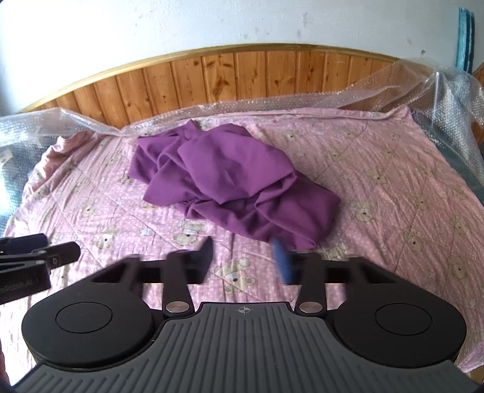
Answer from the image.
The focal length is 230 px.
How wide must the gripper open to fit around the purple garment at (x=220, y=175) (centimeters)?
17.7
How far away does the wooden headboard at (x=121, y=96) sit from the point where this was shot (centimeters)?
58.8
